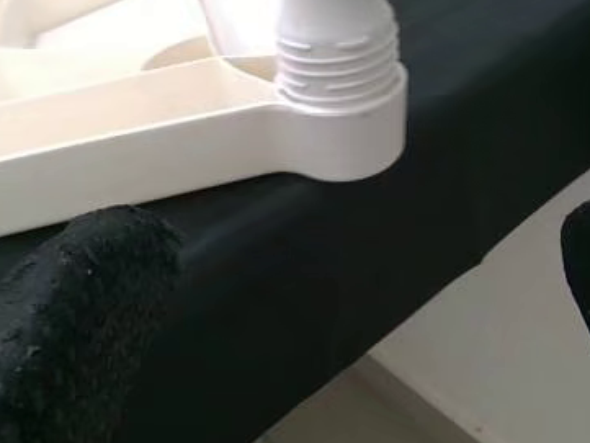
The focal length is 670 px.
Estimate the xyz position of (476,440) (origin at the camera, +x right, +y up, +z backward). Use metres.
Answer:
(0.228, -0.274, -0.856)

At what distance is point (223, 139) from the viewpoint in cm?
26.5

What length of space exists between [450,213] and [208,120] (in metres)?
0.148

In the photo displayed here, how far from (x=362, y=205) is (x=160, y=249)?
20.3 cm

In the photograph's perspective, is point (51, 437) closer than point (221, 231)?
Yes

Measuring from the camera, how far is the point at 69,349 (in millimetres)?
70

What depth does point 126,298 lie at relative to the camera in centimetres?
8.4

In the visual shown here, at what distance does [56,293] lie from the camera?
7.2 cm

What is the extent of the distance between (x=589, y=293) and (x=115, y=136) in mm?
196

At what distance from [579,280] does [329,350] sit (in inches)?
8.80

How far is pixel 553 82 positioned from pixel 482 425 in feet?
1.883

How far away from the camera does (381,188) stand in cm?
30.0

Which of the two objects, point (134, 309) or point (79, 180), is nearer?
point (134, 309)

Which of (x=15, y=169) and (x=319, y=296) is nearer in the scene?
(x=15, y=169)

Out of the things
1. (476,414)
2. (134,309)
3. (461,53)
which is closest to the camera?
(134,309)

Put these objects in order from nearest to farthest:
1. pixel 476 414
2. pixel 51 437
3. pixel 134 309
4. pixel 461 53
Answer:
pixel 51 437 < pixel 134 309 < pixel 461 53 < pixel 476 414

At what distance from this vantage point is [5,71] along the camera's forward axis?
1.071 ft

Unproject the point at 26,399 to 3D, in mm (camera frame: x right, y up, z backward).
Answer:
(-24, -16, -63)

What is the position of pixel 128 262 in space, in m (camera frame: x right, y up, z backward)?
(-0.021, -0.005, -0.086)

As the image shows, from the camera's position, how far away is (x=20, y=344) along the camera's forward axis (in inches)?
2.58

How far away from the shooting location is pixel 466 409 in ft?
2.788

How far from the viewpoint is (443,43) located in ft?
1.225

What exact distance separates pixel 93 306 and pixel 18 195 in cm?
19.8
